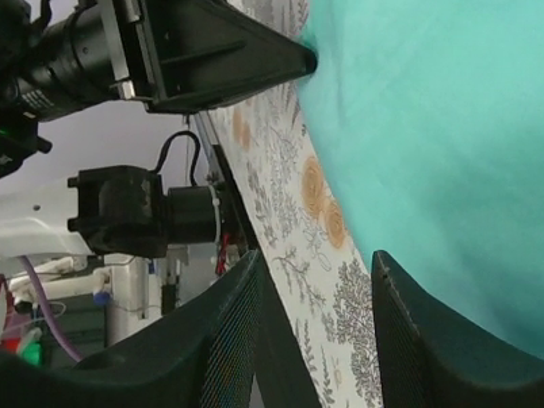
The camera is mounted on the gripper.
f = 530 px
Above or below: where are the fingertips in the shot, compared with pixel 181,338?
Above.
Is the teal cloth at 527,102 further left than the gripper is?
No.
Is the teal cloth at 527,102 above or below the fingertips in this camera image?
Above.
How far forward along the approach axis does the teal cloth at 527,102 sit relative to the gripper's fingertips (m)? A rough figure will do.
0.02
